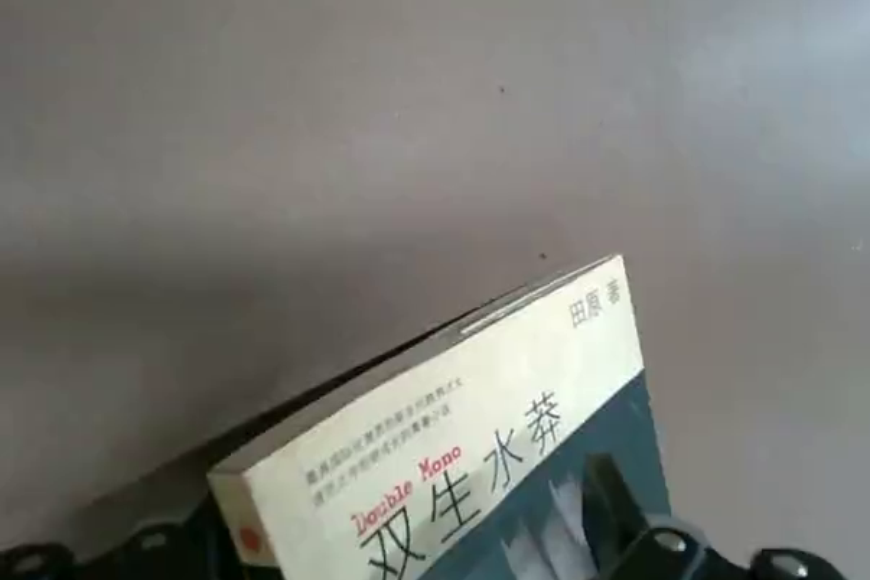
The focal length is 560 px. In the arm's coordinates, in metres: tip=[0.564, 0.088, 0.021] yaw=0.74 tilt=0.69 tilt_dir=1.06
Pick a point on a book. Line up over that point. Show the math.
Book: pixel (476, 463)
Where the gripper would land: (434, 463)
Error right in the picture ≈ 0.011 m
Error up in the picture ≈ -0.001 m
Picture right, in the arm's axes = (cos(yaw), sin(yaw)) = (cos(0.74), sin(0.74)) = (0.738, 0.674)
Picture up, in the arm's axes = (-sin(yaw), cos(yaw)) = (-0.674, 0.738)
Move = error right × picture right + error up × picture up = 0.011 × (0.738, 0.674) + (-0.001) × (-0.674, 0.738) = (0.009, 0.007) m
Target = tip + move = (0.564, 0.088) + (0.009, 0.007) = (0.573, 0.095) m
Distance to move = √(0.009² + 0.007²) = 0.011 m
Lined up to begin with (within 0.02 m)? 0.011 < 0.02, so yes
